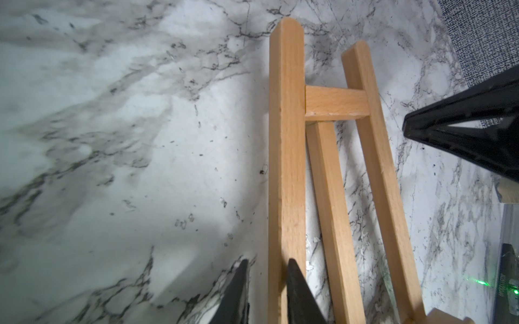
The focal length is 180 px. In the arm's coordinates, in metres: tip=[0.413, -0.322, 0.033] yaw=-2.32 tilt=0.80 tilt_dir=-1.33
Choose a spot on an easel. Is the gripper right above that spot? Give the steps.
Easel: pixel (305, 108)
Spot straight below the gripper: (265, 267)
Error right in the image: about 0.020 m
Error up in the image: about 0.083 m
Image right, in the arm's axes = (cos(yaw), sin(yaw)) = (cos(-2.32), sin(-2.32)) = (-0.681, -0.732)
Image up, in the arm's axes = (-sin(yaw), cos(yaw)) = (0.732, -0.681)
Move = error right * image right + error up * image up = 0.020 * (-0.681, -0.732) + 0.083 * (0.732, -0.681) = (0.047, -0.071) m
Goal = tip + move = (0.413, -0.322) + (0.047, -0.071) = (0.460, -0.393) m
Length of the move = sqrt(0.047^2 + (-0.071)^2) = 0.085 m
Lined up (within 0.02 m)? 0.085 >= 0.02, so no
